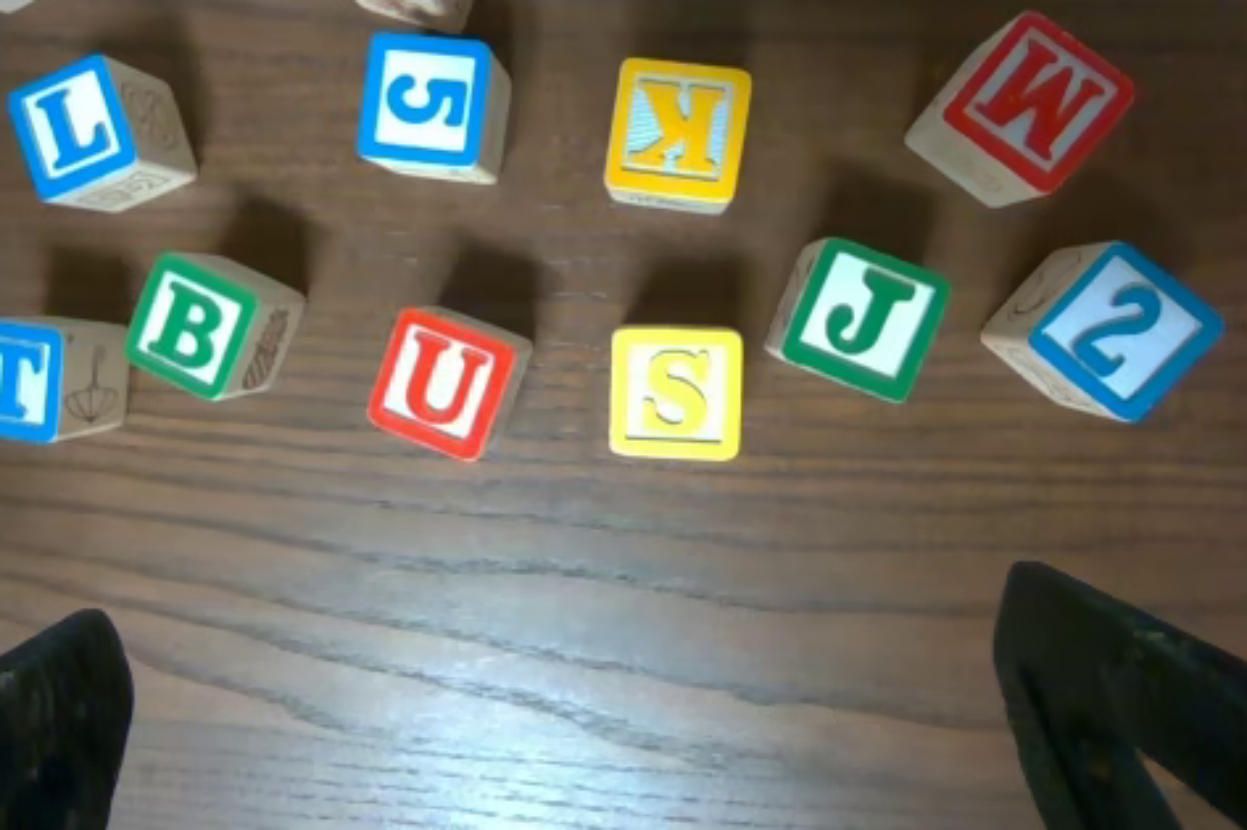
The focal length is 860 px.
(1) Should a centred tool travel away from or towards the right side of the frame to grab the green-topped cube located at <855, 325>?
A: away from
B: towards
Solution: B
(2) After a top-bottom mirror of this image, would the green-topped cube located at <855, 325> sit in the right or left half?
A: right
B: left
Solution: A
